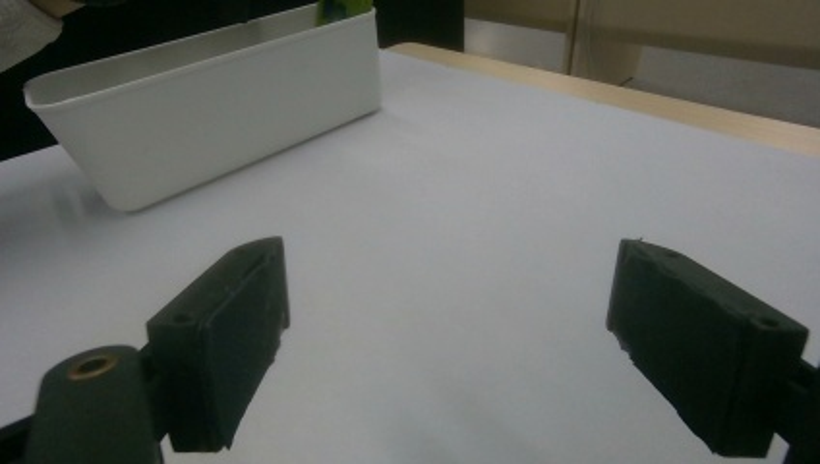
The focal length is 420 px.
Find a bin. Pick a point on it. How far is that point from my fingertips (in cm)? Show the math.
Where the fingertips would meet: at (442, 256), depth ~ 11.2 cm
Bin: at (223, 107), depth ~ 33.4 cm
Ahead = object depth - fingertip depth = 33.4 - 11.2 = 22.2 cm
Right of the fingertips ~ -15.7 cm
Down from the fingertips ~ -10.6 cm
Distance = sqrt(ahead**2 + right**2 + down**2) = sqrt(22.2**2 + (-15.7)**2 + (-10.6)**2) = 29.2 cm
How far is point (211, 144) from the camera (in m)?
0.34
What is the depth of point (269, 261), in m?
0.09
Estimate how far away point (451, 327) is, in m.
0.22
